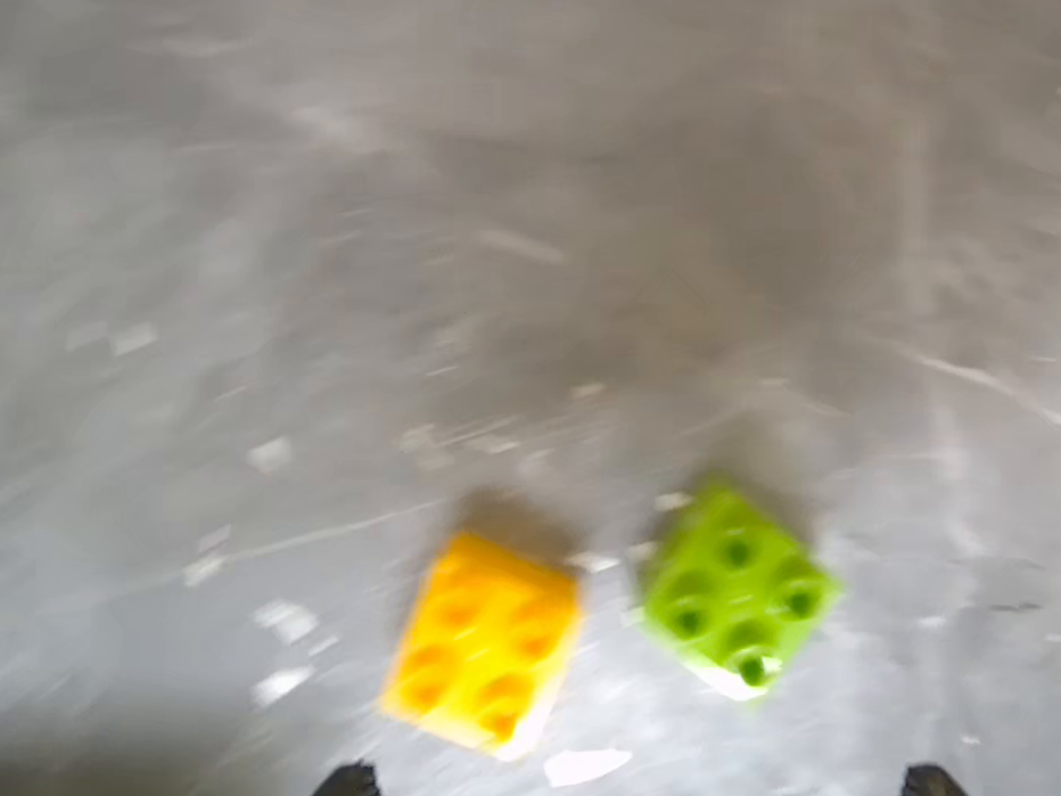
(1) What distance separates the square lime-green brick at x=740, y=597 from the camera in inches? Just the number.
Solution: 6
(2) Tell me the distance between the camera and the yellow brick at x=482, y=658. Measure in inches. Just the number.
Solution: 6
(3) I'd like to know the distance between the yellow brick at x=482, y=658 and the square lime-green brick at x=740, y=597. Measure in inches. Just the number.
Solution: 2
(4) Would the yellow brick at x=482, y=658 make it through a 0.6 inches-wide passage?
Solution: no
